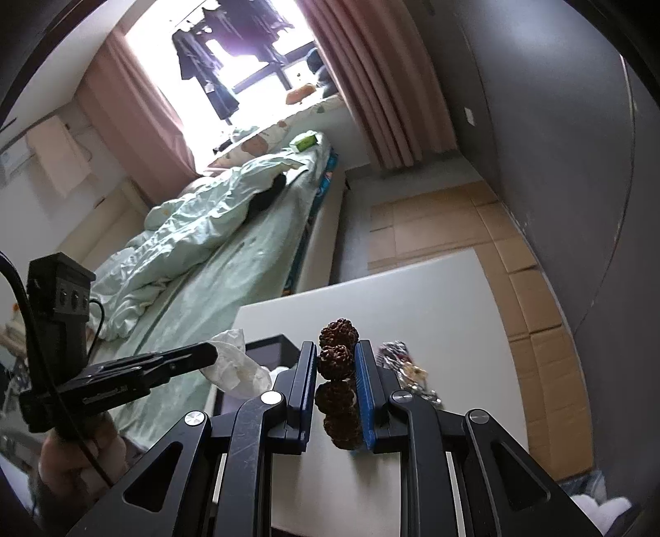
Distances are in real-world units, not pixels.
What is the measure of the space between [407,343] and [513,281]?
0.654 m

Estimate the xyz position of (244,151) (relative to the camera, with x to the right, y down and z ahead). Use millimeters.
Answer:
(-651, -978, 1604)

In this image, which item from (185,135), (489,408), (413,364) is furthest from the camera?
(185,135)

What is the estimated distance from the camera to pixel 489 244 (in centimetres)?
83.2

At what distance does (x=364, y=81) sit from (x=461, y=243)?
103.2 centimetres

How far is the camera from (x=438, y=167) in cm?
137.6

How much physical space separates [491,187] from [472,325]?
113.3 cm

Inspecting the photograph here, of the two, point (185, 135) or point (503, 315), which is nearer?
point (503, 315)

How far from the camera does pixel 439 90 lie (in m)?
1.052

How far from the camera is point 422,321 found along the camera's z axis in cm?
28.9

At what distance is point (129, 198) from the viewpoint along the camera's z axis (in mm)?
1772

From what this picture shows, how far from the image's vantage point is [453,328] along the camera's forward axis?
26.1 centimetres

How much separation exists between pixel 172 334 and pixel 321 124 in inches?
58.90

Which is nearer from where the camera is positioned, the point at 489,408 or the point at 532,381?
the point at 489,408

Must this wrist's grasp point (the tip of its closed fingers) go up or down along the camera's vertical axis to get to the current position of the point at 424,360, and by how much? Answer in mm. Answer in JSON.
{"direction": "down", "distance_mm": 46}

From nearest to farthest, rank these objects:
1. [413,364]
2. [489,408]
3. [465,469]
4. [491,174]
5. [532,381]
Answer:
[465,469], [489,408], [413,364], [532,381], [491,174]

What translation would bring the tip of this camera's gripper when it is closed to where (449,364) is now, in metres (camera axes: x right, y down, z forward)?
(0.121, 0.047, 0.108)

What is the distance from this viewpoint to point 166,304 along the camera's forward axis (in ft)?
2.208

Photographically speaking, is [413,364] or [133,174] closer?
[413,364]

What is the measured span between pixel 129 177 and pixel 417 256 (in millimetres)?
2581

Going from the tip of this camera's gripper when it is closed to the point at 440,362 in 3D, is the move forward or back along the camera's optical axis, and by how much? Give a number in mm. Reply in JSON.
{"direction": "forward", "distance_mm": 115}

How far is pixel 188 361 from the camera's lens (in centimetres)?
16.0

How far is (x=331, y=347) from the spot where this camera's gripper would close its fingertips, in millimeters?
7

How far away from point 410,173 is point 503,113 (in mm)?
905

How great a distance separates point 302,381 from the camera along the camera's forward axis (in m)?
0.088

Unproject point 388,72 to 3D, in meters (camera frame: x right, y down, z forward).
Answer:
(0.303, -1.167, 1.009)

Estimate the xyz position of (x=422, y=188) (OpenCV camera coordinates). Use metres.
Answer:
(0.497, -0.536, 1.287)
